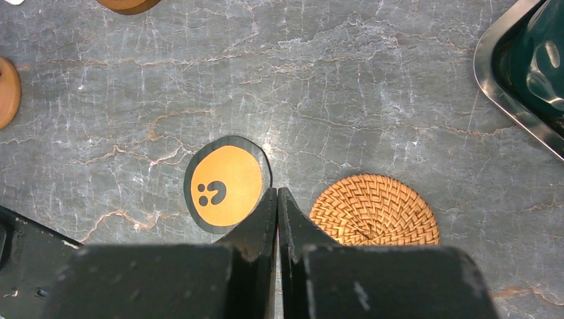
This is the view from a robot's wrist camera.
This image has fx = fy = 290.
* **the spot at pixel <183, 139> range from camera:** 272 millimetres
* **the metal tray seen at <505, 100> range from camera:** 195 millimetres
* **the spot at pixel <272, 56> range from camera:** 249 millimetres
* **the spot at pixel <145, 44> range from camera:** 284 millimetres
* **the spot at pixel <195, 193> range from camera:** 266 millimetres
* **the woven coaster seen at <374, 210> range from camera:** 221 millimetres
